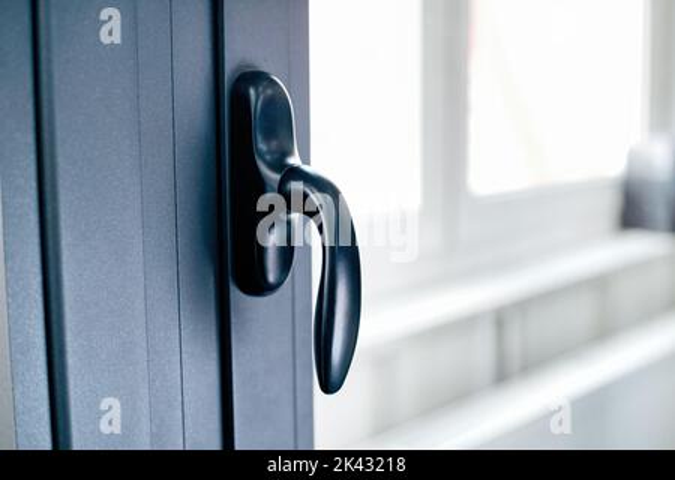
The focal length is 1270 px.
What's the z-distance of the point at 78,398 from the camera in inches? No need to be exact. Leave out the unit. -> 26
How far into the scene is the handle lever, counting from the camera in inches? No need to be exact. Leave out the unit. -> 28
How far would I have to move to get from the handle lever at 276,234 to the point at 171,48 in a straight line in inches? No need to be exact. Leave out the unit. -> 5
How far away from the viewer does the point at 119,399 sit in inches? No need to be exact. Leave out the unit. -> 27
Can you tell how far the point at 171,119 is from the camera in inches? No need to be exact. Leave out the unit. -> 27
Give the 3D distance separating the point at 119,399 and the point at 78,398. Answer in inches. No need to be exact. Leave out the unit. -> 1
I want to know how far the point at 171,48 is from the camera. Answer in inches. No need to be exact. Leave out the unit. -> 27
